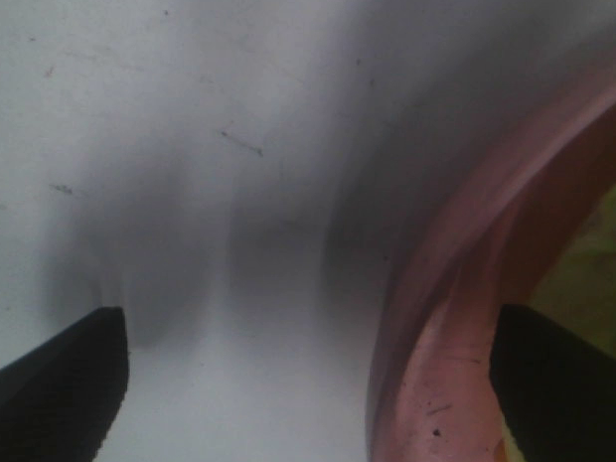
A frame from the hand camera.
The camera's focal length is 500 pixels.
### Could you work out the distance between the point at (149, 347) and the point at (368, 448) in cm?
Around 7.7 centimetres.

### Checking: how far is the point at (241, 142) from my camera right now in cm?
Around 11.5 centimetres.

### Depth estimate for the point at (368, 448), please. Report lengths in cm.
Around 16.2 centimetres.

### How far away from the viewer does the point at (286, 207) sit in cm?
Around 12.3 centimetres.

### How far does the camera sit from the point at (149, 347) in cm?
Around 13.6 centimetres.

